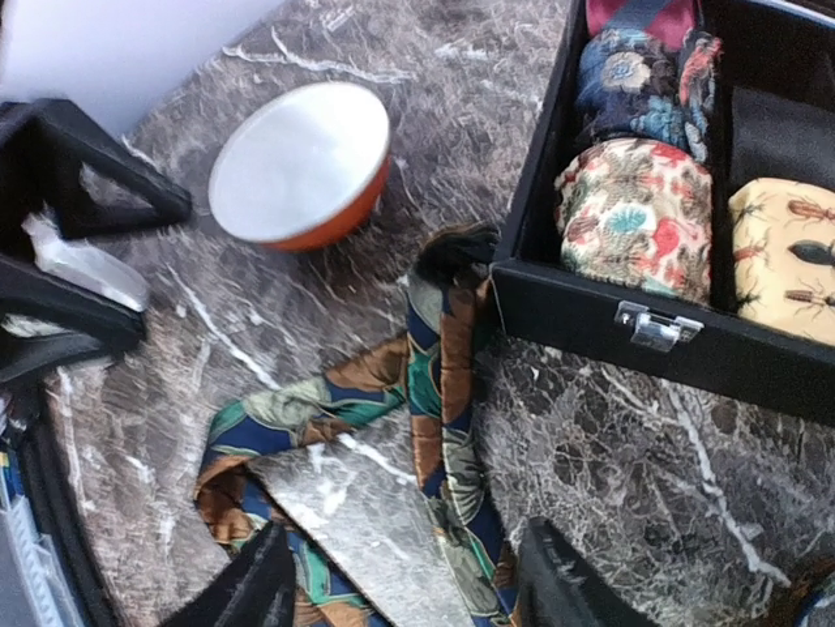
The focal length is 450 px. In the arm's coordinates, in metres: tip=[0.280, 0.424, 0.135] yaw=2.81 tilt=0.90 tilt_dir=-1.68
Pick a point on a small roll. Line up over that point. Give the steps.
Small roll: pixel (633, 212)
Spot straight below the gripper: (471, 521)
Offset right in the image ≈ 0.079 m
Offset up in the image ≈ 0.106 m
Image right, in the arm's axes = (cos(yaw), sin(yaw)) = (cos(2.81), sin(2.81)) = (-0.946, 0.326)
Image up, in the arm's axes = (-sin(yaw), cos(yaw)) = (-0.326, -0.946)
Move = offset right · image right + offset up · image up = 0.079 · (-0.946, 0.326) + 0.106 · (-0.326, -0.946) = (-0.109, -0.075) m
Target = tip + move = (0.280, 0.424) + (-0.109, -0.075) = (0.171, 0.349) m
Distance to move = √((-0.109)² + (-0.075)²) = 0.132 m
Lined up before moving (within 0.02 m)? 0.132 ≥ 0.02, so no
